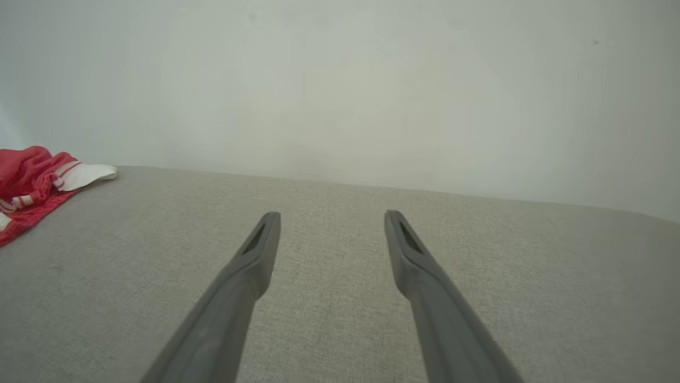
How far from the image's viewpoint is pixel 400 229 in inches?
3.88

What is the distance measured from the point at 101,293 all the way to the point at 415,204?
344 mm

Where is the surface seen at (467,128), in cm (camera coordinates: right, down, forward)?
(23.2, -15.4, 47.5)

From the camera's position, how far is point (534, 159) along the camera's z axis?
47.1 cm

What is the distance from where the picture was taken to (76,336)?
0.19 metres

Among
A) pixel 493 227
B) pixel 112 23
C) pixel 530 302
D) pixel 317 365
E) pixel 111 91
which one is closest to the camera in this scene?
pixel 317 365

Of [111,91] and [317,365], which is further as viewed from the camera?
[111,91]

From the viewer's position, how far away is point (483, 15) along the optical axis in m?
0.39

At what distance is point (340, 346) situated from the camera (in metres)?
0.18

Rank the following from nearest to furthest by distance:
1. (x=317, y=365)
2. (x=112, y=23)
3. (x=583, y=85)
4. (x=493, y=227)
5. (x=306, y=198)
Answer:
(x=317, y=365)
(x=493, y=227)
(x=306, y=198)
(x=583, y=85)
(x=112, y=23)

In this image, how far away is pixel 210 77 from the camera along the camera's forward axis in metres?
0.54

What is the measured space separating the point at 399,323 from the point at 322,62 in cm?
46.7

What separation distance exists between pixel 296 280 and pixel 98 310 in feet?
0.55

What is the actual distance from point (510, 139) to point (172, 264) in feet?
1.80

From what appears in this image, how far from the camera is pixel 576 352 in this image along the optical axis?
172 mm

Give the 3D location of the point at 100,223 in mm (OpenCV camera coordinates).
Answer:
(-300, 13, 313)

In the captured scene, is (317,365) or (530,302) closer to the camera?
(317,365)

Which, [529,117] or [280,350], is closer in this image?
[280,350]

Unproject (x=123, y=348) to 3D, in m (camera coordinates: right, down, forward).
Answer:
(-0.161, 0.101, 0.185)

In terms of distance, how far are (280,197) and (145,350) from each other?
0.732 ft

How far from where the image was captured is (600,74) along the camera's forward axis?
1.270 feet

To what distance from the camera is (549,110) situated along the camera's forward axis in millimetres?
429

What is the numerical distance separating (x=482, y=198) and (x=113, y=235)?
0.46 metres
